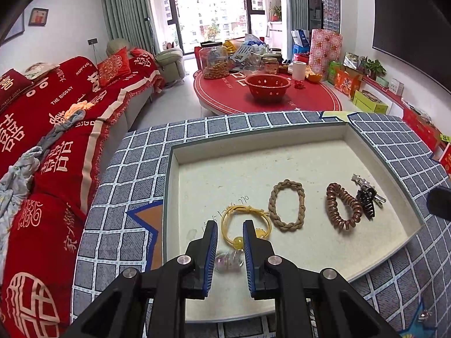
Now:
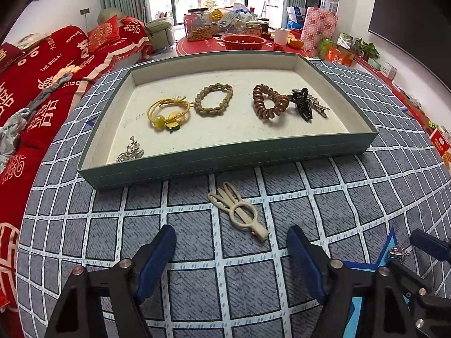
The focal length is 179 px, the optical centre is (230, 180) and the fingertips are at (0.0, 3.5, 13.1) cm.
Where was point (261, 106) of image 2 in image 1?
[338, 217]
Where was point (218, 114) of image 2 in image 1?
[297, 228]
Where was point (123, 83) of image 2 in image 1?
[170, 169]
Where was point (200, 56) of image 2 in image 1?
[255, 134]
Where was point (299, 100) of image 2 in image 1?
[366, 200]
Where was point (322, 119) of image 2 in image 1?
[379, 211]
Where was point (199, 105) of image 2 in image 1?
[277, 218]
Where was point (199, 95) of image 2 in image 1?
[272, 201]
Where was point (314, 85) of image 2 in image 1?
[368, 164]
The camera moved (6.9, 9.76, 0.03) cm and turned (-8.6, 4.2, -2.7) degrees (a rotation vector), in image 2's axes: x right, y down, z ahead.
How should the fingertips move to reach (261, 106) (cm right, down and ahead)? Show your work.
Same point in image 1: (338, 217)
Lens distortion: too large to triangulate
Depth by eye ~ 18.0 cm
Right of the camera ~ 3.3 cm
Down from the camera ~ -8.0 cm
Offset = (right, down, depth) - fingertips = (3.3, -8.0, 18.0) - (0.0, 3.5, 13.1) = (3.3, -11.5, 4.9) cm
If I closed now, would that point be between the fingertips? no
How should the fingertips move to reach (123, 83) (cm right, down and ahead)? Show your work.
Same point in image 1: (170, 169)
Lens distortion: too large to triangulate
Depth by eye ~ 20.1 cm
Right of the camera ~ -15.8 cm
Down from the camera ~ -14.3 cm
Offset = (right, down, depth) - fingertips = (-15.8, -14.3, 20.1) - (0.0, 3.5, 13.1) = (-15.8, -17.8, 7.0) cm
If I closed now, would that point be between the fingertips? no
